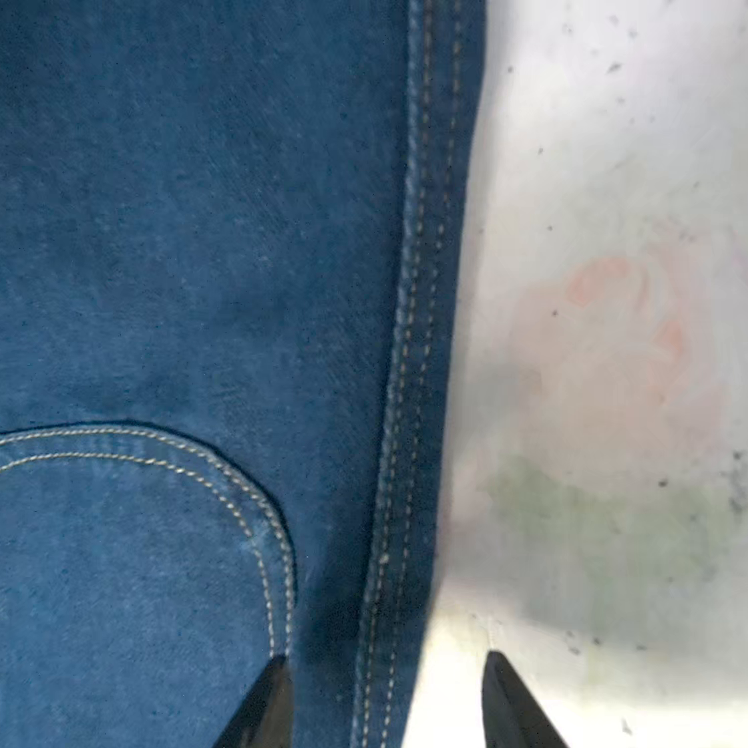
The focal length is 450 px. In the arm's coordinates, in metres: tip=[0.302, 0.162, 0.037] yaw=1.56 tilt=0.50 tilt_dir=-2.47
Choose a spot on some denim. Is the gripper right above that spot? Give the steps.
Denim: pixel (126, 257)
Where the gripper would land: (402, 627)
Error right in the image ≈ -0.062 m
Error up in the image ≈ 0.084 m
Image right, in the arm's axes = (cos(yaw), sin(yaw)) = (cos(1.56), sin(1.56)) = (0.011, 1.000)
Image up, in the arm's axes = (-sin(yaw), cos(yaw)) = (-1.000, 0.011)
Move = error right × image right + error up × image up = -0.062 × (0.011, 1.000) + 0.084 × (-1.000, 0.011) = (-0.085, -0.061) m
Target = tip + move = (0.302, 0.162) + (-0.085, -0.061) = (0.217, 0.101) m
Length of the move = √((-0.085)² + (-0.061)²) = 0.105 m
Lined up (within 0.02 m)? 0.105 ≥ 0.02, so no
